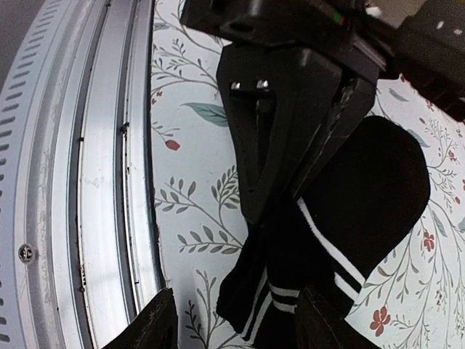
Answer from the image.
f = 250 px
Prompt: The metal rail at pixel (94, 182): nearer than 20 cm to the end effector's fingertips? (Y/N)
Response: Y

